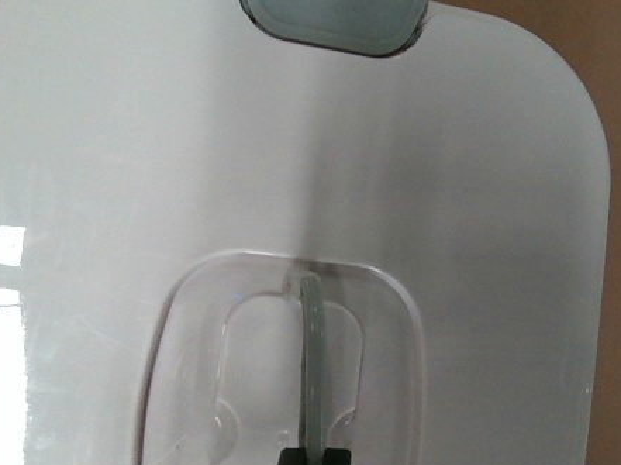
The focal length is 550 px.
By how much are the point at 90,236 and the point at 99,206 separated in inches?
0.41

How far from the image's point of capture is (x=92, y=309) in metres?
0.187

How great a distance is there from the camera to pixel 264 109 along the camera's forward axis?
7.88 inches

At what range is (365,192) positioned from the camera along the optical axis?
0.202 m

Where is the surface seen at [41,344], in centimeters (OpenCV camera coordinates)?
(-8.9, 3.7, 18.4)

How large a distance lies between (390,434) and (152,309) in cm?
9.5

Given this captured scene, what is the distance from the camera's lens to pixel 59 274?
0.614 feet

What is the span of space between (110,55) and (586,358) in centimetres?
21.0

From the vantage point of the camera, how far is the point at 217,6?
201 mm

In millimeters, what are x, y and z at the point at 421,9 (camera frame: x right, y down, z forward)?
(42, -83, 207)

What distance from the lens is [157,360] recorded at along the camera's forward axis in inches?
7.35

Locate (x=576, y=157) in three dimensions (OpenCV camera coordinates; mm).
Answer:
(106, -30, 212)

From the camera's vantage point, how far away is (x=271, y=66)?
0.661 ft

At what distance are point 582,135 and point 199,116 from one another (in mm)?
148

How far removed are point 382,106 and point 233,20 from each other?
0.200ft

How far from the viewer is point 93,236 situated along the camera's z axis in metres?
0.190

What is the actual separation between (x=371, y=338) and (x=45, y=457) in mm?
116

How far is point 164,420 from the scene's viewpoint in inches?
7.27
